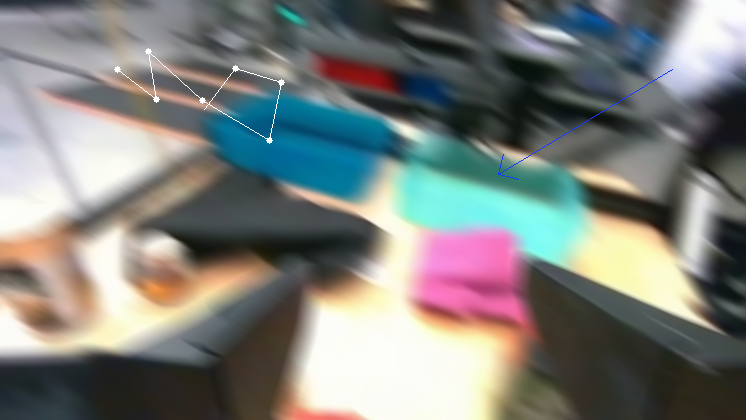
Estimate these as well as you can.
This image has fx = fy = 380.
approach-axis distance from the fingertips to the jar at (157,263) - 21 cm
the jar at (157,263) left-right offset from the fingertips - 21 cm to the left
